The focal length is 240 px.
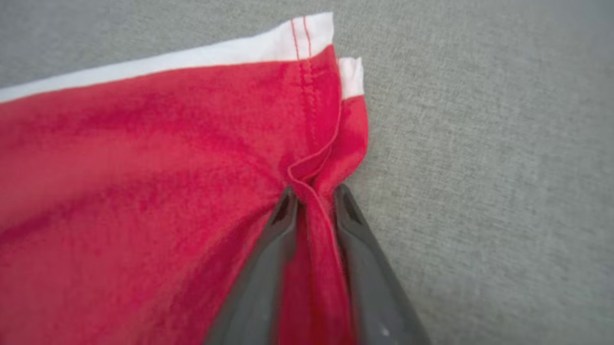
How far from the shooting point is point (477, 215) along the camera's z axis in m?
0.084

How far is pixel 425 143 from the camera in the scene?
0.090 meters

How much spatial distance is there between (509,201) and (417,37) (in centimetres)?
7.7

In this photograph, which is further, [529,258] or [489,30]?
[489,30]

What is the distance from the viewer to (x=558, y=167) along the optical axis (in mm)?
87

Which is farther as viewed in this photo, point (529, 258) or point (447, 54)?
point (447, 54)

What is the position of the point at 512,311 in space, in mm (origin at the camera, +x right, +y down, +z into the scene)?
(70, 47, 77)

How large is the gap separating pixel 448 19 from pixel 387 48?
3.5 cm

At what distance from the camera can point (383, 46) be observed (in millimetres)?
102

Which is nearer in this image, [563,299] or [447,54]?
[563,299]

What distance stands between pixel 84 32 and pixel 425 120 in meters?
0.175

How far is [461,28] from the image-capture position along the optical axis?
10.5 centimetres

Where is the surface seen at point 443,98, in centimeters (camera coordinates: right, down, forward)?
(5.5, -3.0, 9.5)

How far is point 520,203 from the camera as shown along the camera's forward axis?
0.276ft

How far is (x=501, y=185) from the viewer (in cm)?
8.6

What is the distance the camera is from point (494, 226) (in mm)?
83

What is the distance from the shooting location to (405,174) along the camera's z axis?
0.088 meters

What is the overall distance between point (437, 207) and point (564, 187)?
0.167 ft

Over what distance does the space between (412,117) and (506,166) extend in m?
0.039

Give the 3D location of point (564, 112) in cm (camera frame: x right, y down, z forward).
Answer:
(10.6, -2.5, 9.3)
